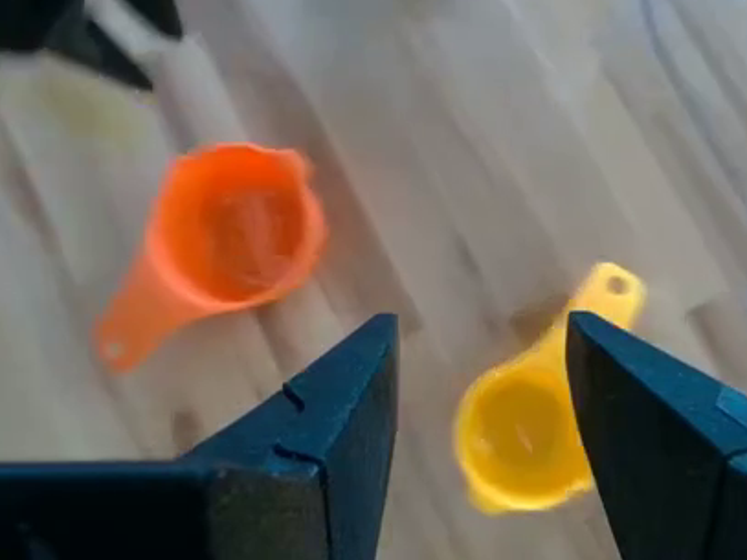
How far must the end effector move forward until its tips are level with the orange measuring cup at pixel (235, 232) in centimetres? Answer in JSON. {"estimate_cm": 23.7}
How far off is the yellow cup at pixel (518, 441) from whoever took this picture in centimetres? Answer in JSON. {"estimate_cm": 33.6}
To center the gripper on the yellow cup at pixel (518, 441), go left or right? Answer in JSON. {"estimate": "right"}
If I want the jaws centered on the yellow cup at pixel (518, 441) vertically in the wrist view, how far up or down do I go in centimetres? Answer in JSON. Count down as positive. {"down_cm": 17.2}
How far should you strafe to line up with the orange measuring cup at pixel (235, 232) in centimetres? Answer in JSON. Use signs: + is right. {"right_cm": -12.9}
